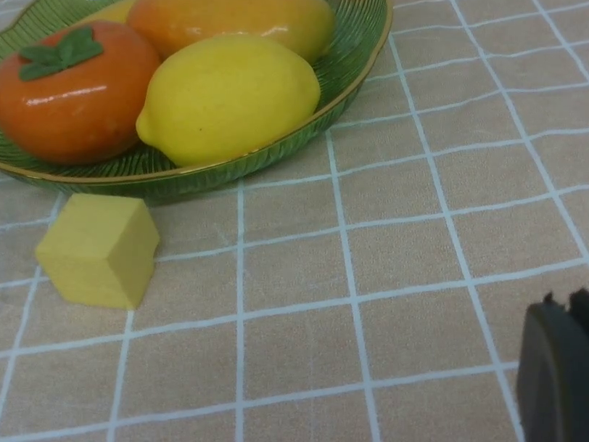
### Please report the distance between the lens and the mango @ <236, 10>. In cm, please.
around 34.2 cm

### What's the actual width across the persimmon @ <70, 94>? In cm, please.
around 8.3 cm

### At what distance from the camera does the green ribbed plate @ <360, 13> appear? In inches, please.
around 14.9 in

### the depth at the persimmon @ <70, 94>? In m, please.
around 0.309 m

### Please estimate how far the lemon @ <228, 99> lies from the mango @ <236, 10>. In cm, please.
around 7.9 cm

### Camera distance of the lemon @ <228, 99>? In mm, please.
around 284 mm

